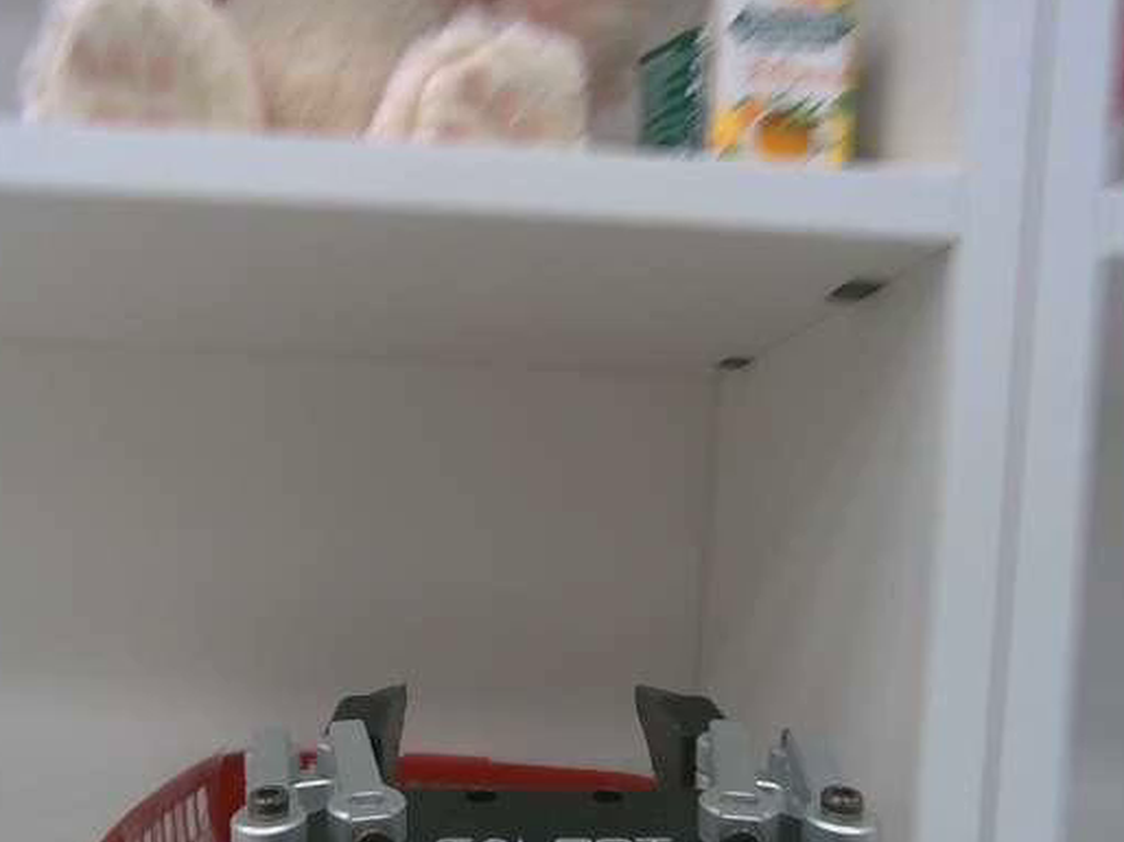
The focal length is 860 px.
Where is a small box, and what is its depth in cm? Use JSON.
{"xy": [786, 47], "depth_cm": 24.5}
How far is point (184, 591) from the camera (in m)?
0.448
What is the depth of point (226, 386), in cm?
44.7
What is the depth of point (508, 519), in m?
0.447
